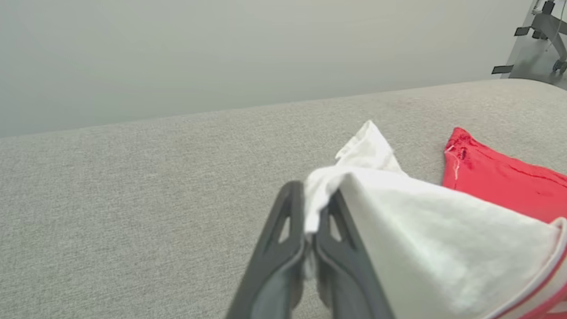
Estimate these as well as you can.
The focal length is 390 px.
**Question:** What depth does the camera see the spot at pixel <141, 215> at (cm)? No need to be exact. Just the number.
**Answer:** 31

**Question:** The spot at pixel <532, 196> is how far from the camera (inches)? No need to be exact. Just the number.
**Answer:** 14

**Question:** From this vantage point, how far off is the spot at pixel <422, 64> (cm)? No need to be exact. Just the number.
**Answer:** 82

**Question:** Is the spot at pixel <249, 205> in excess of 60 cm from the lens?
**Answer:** no

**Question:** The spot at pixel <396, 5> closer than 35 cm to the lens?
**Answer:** no

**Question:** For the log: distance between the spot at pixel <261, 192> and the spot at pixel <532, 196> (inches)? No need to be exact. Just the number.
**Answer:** 10

